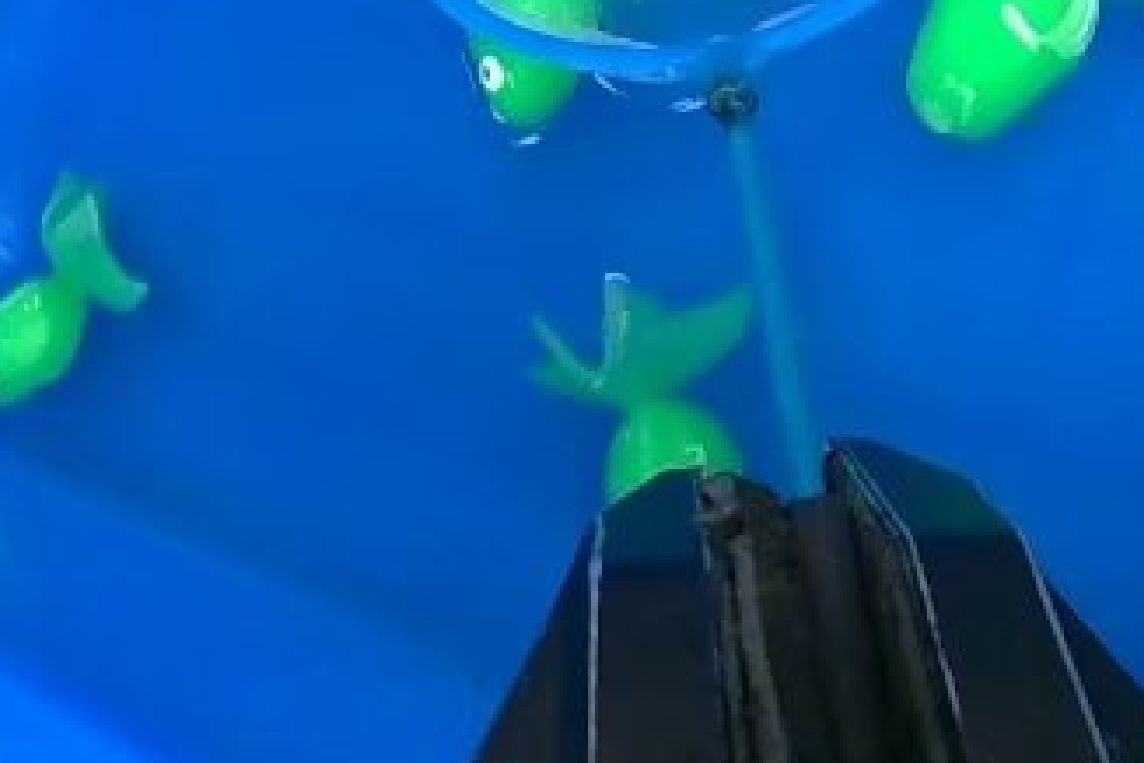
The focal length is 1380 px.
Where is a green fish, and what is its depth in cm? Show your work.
Pixel: (29, 334)
Opposite edges: (6, 404), (104, 235)
Size in pixels = sqrt((104 - 6)**2 + (404 - 235)**2) = 195 px
Real size ~ 3.0 cm
Distance = focal length * real size / size in pixels = 1380 * 3.0 / 195 = 21.2 cm
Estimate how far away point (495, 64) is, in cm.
16.8
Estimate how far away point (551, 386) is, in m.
0.169
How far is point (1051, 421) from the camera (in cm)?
14.7
